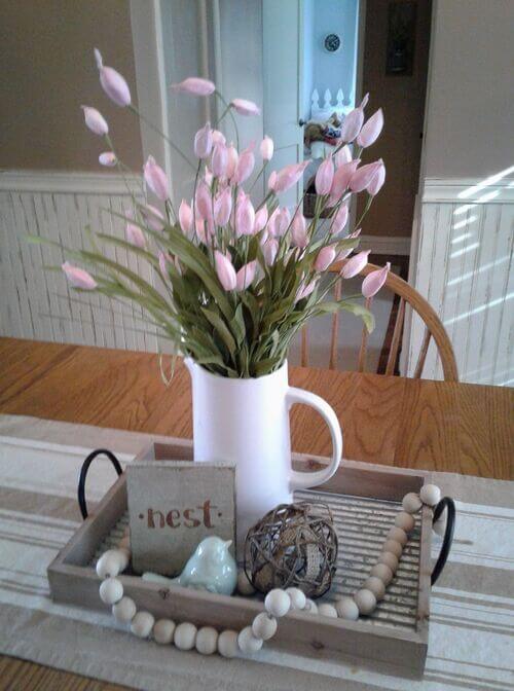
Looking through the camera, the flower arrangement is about one hundred four centimetres away.
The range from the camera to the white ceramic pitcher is one hundred nine centimetres.
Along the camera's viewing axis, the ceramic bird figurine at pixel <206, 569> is one hundred three centimetres out.
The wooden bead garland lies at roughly ninety-seven centimetres from the camera.
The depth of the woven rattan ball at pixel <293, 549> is one hundred three centimetres.
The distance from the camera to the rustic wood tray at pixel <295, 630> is one hundred centimetres.
